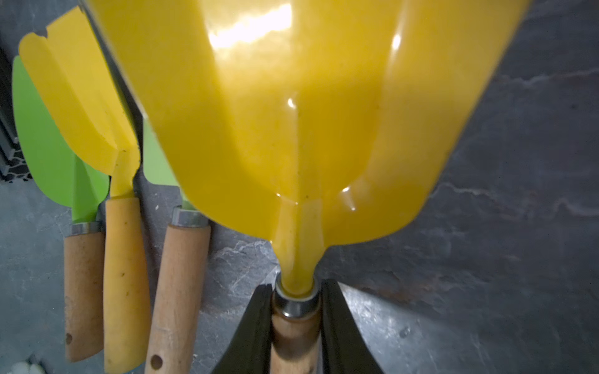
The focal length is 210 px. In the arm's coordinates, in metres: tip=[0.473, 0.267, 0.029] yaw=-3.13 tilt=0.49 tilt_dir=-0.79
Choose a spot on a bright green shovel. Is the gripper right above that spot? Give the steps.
Bright green shovel: at (73, 184)
Where the gripper would land: (296, 301)
Error right in the picture ≈ -0.187 m
Error up in the picture ≈ 0.038 m
Picture right, in the arm's axes = (cos(yaw), sin(yaw)) = (cos(-3.13), sin(-3.13)) = (-1.000, -0.012)
Picture up, in the arm's axes = (-sin(yaw), cos(yaw)) = (0.012, -1.000)
Move = error right × picture right + error up × picture up = -0.187 × (-1.000, -0.012) + 0.038 × (0.012, -1.000) = (0.187, -0.036) m
Goal = tip + move = (0.473, 0.267) + (0.187, -0.036) = (0.660, 0.231) m
Length of the move = √(0.187² + (-0.036)²) = 0.190 m
Lined up (within 0.02 m)? 0.190 ≥ 0.02, so no
